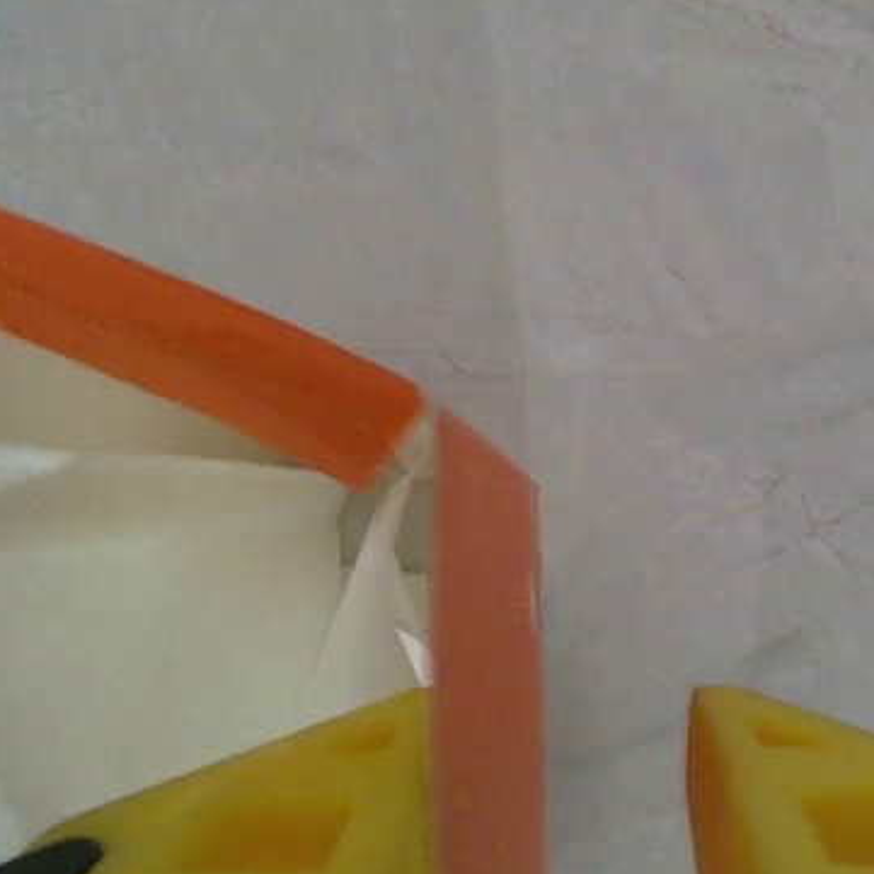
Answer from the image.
- How far forward, along the gripper's axis, is the white coffee filter at <110, 621> from the tips of the jaws?
- 7.8 centimetres
- quick check: the white coffee filter at <110, 621> left or right of the tool tip
- left
